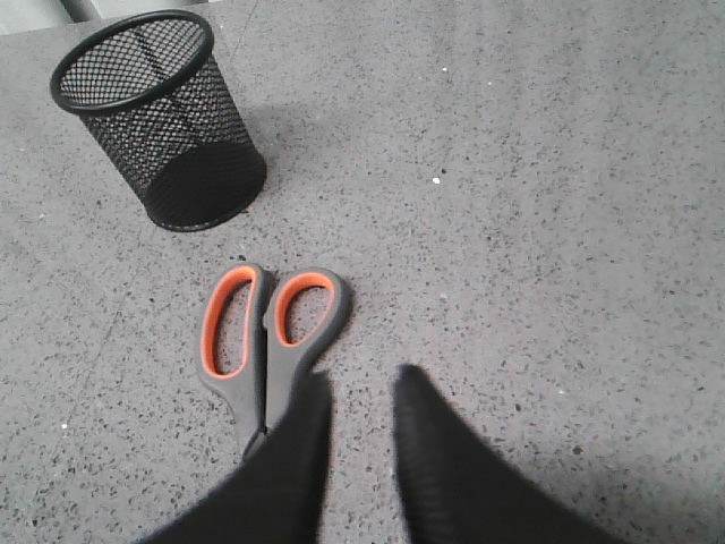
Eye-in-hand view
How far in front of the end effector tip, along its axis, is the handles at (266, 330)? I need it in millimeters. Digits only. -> 149
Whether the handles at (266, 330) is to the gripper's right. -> no
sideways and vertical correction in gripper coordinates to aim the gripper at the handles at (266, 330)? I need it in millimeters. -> left by 48, down by 59
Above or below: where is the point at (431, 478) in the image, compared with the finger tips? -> below
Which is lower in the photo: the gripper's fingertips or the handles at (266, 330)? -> the gripper's fingertips
